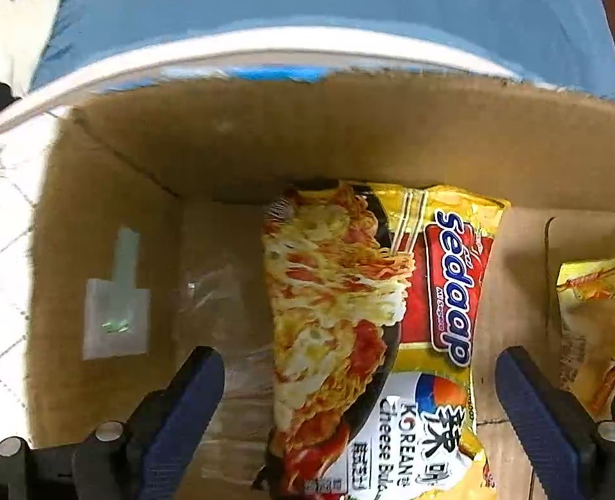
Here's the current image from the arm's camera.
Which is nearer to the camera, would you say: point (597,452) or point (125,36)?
Point (597,452).
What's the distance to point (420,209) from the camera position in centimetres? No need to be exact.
Roughly 16 centimetres.
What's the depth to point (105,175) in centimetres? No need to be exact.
Roughly 12 centimetres.
